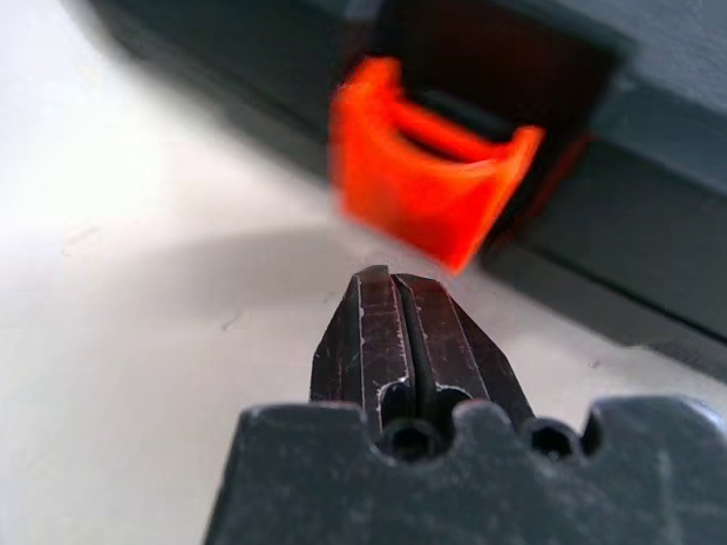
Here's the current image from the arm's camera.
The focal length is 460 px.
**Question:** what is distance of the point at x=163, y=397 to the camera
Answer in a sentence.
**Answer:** I'd estimate 4.1 in.

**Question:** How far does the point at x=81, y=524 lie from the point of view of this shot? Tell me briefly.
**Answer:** 3.7 in from the camera.

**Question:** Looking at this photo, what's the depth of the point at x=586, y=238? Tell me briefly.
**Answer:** Somewhere near 3.2 in.

